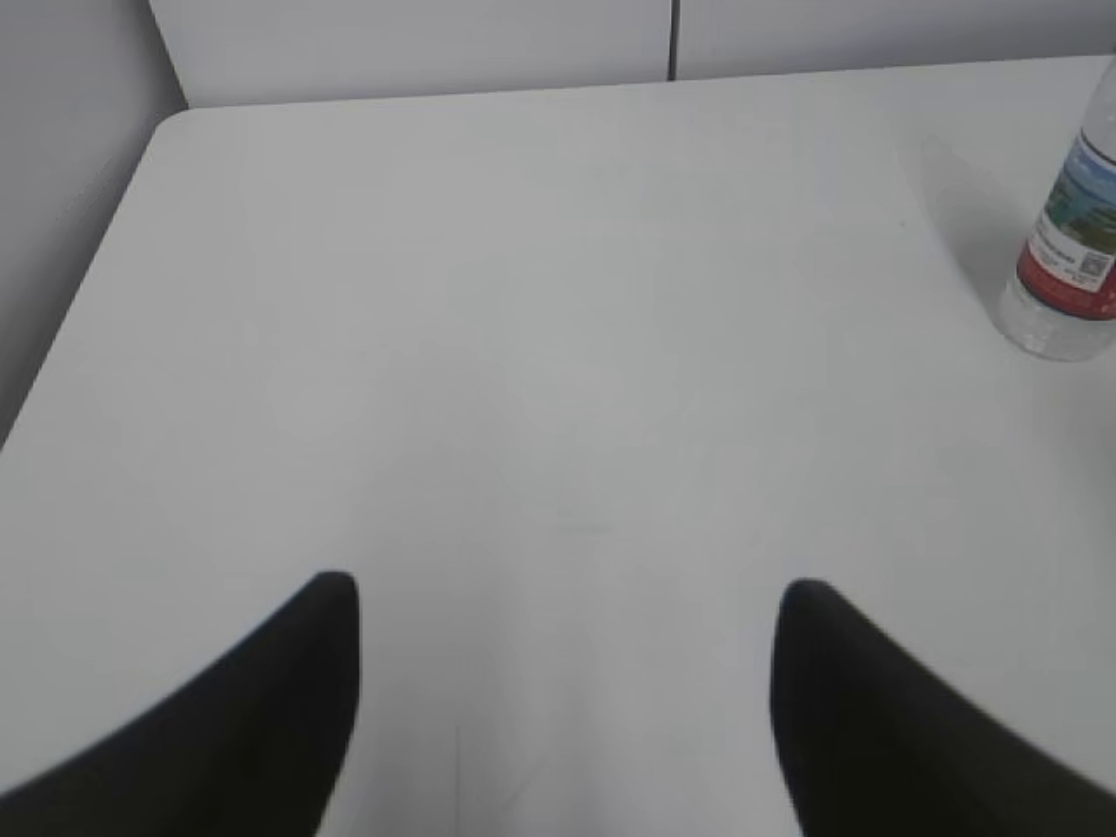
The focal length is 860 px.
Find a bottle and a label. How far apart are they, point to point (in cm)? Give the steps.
Bottle: at (1059, 295), depth ≈ 42.5 cm
Label: at (1068, 260), depth ≈ 41.2 cm
Offset in the image plane ≈ 1.6 cm
Depth offset = 42.5 - 41.2 = 1.3 cm
Distance = √(offset in the image plane² + depth offset²) = √(1.6² + 1.3²) = 2.1 cm
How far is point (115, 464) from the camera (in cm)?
43.8
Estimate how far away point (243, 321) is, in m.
0.51
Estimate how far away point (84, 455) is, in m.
0.44
